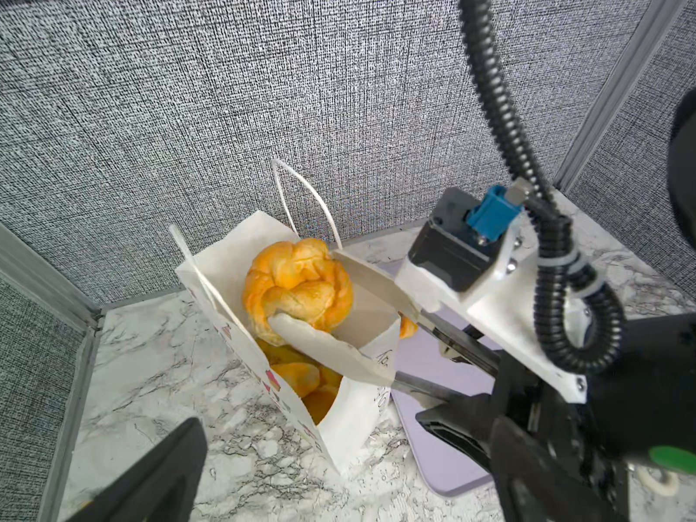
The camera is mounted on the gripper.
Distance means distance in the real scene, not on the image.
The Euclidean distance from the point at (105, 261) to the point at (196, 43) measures 17 in.
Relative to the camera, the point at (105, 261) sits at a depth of 22 in.
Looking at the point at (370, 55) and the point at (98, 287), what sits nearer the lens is the point at (370, 55).
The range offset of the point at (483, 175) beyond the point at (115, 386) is 9 in.
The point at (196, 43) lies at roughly 15 in from the camera.
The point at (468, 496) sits 15 in from the camera.
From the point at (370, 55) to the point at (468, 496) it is 25 in.
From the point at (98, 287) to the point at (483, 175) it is 36 in.
